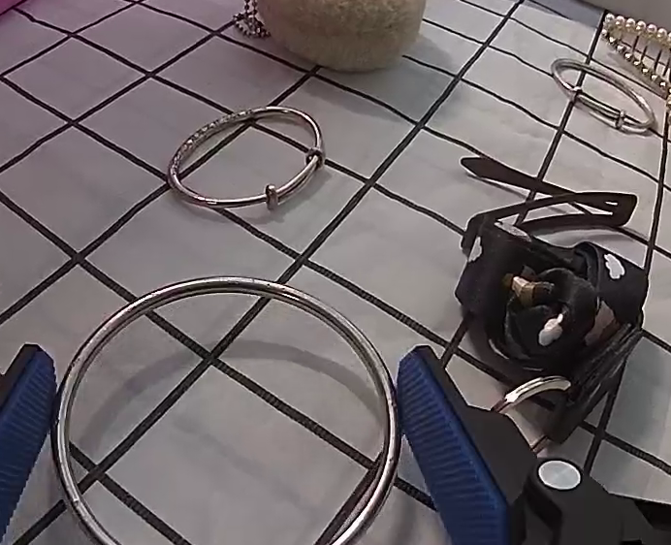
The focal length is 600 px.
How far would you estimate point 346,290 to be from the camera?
0.524 ft

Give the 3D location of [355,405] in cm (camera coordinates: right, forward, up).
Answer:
(0.5, 14.0, -3.2)

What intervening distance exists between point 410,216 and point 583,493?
0.380ft

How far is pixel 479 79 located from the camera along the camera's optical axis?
0.773 feet

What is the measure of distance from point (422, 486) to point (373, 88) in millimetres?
148

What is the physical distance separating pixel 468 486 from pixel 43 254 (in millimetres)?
125

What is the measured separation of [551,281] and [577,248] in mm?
28

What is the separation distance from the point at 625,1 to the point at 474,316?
272mm

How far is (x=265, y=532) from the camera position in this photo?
0.12m

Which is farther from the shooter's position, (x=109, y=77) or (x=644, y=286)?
(x=109, y=77)

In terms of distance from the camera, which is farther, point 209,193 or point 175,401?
point 209,193

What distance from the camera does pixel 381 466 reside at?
0.12 metres

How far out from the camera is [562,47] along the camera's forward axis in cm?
27.0

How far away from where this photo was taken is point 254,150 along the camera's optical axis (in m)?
0.19

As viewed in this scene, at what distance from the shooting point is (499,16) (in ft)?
0.92

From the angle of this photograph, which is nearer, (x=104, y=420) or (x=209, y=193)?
(x=104, y=420)

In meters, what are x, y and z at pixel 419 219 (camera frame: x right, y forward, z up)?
(0.026, 0.181, 0.016)

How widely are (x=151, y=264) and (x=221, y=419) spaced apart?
0.05 m

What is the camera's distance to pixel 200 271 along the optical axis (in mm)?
156

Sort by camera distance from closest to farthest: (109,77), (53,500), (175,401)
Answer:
1. (53,500)
2. (175,401)
3. (109,77)

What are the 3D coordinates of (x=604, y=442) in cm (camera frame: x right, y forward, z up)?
(7.2, 14.1, -4.6)

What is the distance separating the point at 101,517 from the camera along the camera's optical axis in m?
0.11

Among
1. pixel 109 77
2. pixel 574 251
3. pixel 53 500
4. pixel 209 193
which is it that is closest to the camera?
pixel 53 500
